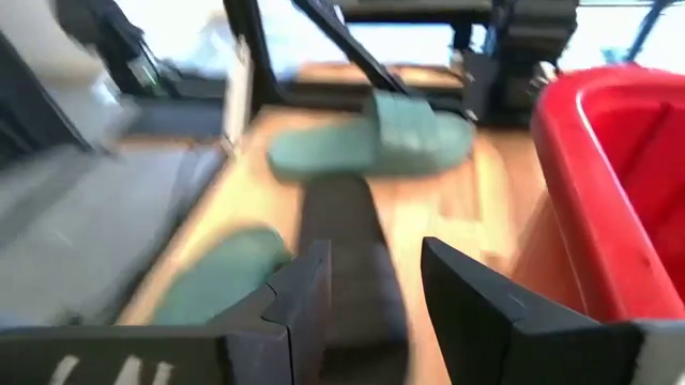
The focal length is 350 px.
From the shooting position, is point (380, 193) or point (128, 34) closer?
point (380, 193)

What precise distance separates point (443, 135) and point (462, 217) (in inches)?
4.41

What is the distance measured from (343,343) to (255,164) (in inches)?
10.07

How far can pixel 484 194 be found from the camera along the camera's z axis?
0.362m

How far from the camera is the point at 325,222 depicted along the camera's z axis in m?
0.319

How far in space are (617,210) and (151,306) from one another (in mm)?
334

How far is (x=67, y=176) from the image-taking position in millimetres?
1815

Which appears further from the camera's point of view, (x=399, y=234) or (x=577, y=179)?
(x=399, y=234)

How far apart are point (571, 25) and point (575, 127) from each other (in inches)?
10.59

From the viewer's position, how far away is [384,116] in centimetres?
38.6

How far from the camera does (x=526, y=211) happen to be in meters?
0.344

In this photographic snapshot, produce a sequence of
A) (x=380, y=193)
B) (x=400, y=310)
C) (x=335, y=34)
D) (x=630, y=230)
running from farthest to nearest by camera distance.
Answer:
1. (x=335, y=34)
2. (x=380, y=193)
3. (x=400, y=310)
4. (x=630, y=230)

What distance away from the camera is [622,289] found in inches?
4.44

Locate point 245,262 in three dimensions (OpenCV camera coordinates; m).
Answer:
(-0.089, 0.060, 0.306)

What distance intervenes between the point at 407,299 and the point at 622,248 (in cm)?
18.8

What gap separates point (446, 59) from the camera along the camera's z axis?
21.56 inches

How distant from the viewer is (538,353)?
0.171 feet

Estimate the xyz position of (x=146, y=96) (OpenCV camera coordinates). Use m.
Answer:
(-0.329, -0.160, 0.567)

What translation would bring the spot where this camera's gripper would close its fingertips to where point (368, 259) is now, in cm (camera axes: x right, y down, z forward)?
(0.7, 3.4, 17.2)

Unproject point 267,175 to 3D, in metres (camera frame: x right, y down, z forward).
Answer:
(-0.092, -0.021, 0.404)

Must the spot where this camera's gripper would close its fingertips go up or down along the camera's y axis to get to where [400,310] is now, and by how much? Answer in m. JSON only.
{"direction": "down", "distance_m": 0.066}

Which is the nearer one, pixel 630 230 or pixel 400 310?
pixel 630 230

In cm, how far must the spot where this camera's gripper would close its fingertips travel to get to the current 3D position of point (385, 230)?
23.1

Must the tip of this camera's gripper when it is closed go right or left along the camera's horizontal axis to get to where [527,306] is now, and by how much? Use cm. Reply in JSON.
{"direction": "right", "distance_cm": 2.3}

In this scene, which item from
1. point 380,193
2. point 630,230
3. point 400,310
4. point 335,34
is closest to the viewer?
point 630,230

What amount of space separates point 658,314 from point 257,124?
1.489 ft

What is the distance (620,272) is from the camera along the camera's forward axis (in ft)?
0.384
